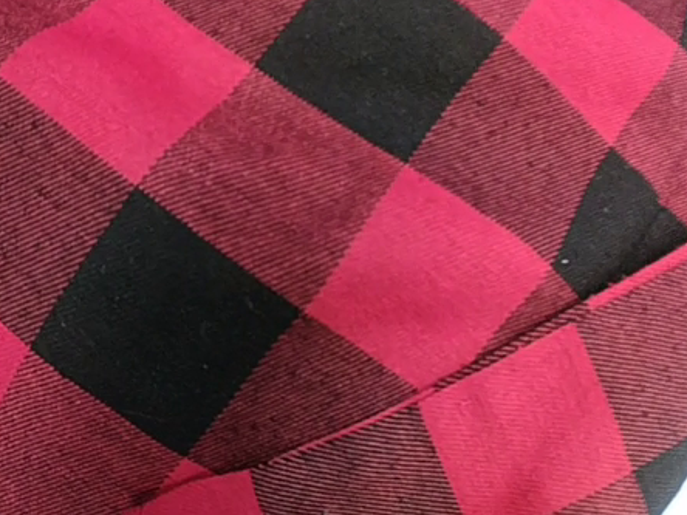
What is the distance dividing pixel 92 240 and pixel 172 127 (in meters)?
0.027

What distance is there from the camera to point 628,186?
124 mm

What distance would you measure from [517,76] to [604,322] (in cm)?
6.0

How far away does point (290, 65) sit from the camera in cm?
11.2

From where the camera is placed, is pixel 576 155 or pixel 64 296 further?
pixel 576 155

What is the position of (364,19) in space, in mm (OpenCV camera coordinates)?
(6, -54, 114)

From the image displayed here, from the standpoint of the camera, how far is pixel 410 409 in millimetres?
111

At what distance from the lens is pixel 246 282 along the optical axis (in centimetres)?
10.0

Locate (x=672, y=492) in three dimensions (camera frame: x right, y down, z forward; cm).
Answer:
(8.1, 5.4, 10.4)

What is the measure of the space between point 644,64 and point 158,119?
0.123m

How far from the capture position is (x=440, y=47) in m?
0.116

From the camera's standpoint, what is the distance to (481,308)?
11.4 centimetres

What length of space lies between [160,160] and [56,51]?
0.110ft

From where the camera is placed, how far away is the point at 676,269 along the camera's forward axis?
110 mm

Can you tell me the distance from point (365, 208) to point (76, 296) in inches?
2.38

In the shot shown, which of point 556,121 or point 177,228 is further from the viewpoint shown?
point 556,121

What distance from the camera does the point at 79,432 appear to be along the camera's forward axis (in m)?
0.097

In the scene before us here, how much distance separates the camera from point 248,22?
0.361 ft

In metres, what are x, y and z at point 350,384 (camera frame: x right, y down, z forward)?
(0.002, 0.027, 0.110)

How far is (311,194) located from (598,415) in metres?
0.080

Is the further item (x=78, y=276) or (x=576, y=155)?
(x=576, y=155)
